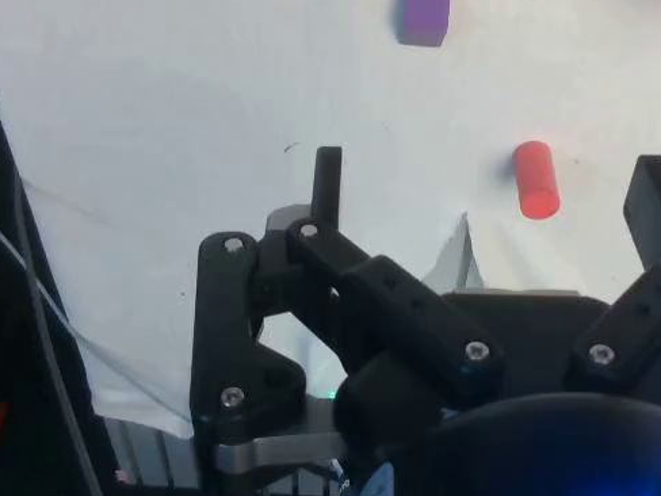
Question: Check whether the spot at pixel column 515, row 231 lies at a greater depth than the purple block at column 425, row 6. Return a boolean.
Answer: true

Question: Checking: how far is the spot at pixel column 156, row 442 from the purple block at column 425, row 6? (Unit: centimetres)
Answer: Best guess: 66.2 cm.

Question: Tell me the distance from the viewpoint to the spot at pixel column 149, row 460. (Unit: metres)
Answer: 1.025 m or so.

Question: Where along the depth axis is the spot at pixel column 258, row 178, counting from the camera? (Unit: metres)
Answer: Maybe 0.674 m.

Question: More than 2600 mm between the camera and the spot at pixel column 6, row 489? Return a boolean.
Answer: false

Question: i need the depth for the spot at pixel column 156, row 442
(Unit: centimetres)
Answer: Estimated at 99.6 cm.

